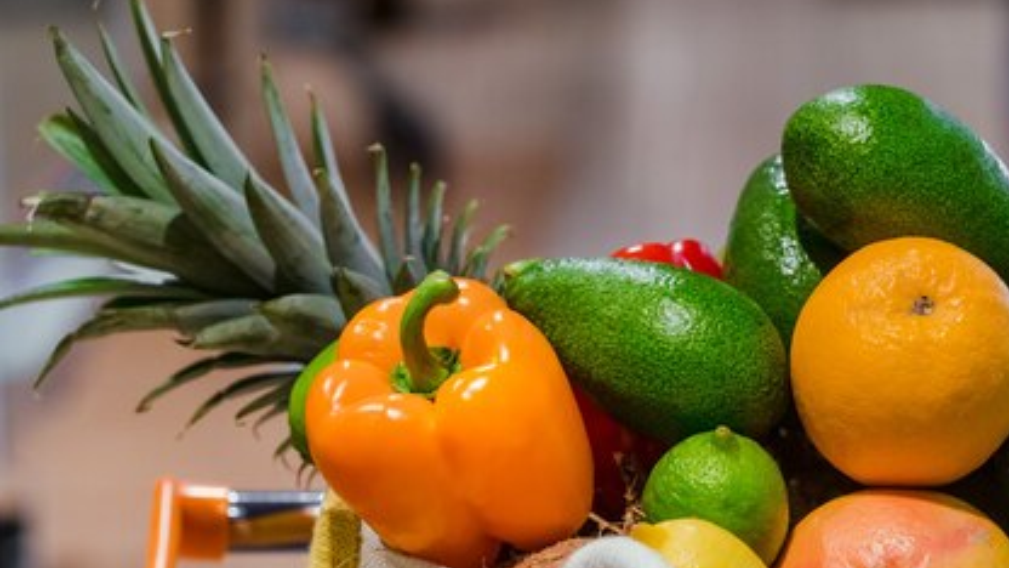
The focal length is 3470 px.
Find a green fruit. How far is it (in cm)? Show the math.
Position in the image: (658, 343)
Opposite edges: (503, 277), (789, 401)
Apparent span = √((789 − 503)² + (401 − 277)²) = 312 px
Actual span ≈ 10.7 cm
Distance = focal length × actual span ÷ apparent span = 3470 × 10.7 ÷ 312 = 119.0 cm
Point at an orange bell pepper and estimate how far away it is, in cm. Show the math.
Position in the image: (452, 426)
Opposite edges: (352, 319), (554, 540)
Apparent span = √((554 − 352)² + (540 − 319)²) = 299 px
Actual span ≈ 9.9 cm
Distance = focal length × actual span ÷ apparent span = 3470 × 9.9 ÷ 299 = 114.9 cm
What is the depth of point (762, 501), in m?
1.147
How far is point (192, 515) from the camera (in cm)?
131.5
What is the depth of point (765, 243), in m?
1.241
